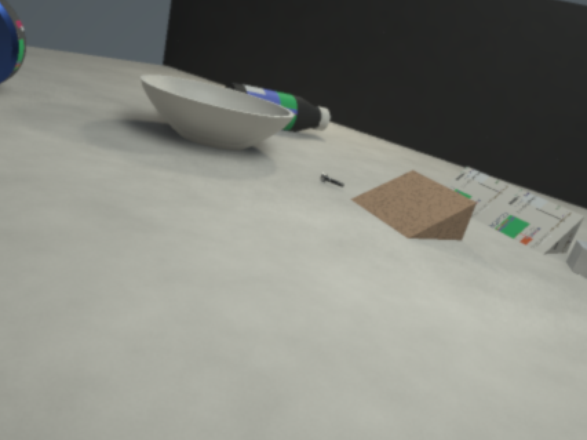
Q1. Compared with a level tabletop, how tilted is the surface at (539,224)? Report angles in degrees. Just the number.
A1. 41

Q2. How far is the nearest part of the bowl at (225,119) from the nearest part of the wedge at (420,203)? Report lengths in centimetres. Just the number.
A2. 10.0

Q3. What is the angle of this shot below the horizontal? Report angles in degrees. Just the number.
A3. 19

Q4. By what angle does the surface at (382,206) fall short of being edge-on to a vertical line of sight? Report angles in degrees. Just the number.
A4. 61

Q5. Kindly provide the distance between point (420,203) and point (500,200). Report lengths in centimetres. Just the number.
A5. 12.3

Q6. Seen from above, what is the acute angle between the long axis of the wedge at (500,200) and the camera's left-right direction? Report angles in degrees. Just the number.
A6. 58

